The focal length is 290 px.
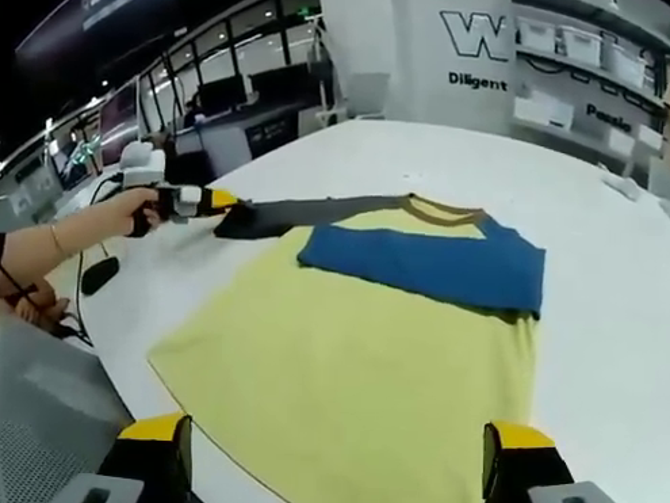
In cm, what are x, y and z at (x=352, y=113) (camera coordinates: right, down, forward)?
(15.1, -120.7, 228.3)

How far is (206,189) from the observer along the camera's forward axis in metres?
0.398

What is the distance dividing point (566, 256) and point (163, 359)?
0.536 metres

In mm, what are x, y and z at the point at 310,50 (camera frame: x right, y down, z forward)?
(-215, -1884, 2184)

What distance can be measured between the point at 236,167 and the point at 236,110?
920 millimetres

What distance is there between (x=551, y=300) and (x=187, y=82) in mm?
5730

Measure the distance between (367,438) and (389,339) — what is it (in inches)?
3.74

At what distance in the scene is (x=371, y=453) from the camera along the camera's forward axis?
0.545 feet

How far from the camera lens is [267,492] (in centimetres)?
14.7

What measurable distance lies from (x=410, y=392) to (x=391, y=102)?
2.346 m

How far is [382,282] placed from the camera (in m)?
0.310

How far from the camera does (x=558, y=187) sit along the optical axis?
1.653 ft

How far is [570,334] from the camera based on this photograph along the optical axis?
215mm

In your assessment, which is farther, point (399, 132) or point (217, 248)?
point (399, 132)

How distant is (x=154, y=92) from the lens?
4.464 metres

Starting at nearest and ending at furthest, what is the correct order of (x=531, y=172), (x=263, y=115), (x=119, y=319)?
(x=119, y=319) < (x=531, y=172) < (x=263, y=115)

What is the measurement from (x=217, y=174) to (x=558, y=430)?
2697mm

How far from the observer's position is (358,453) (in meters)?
0.168

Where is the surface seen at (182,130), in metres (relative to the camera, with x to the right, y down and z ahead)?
(-1.498, -1.258, 2.393)

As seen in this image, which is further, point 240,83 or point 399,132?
point 240,83

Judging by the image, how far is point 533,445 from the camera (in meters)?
0.063

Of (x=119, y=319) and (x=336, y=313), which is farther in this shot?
(x=119, y=319)

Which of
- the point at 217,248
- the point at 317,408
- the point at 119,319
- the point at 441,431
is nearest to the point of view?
the point at 441,431
